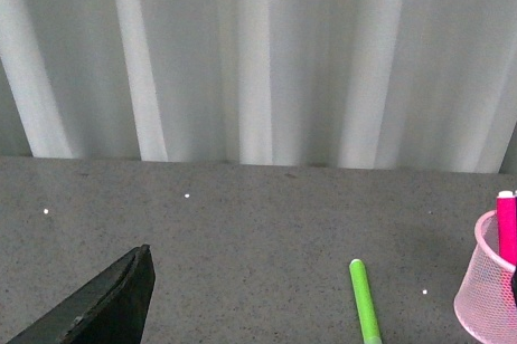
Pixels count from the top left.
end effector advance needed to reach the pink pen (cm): 21.5
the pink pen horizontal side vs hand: right
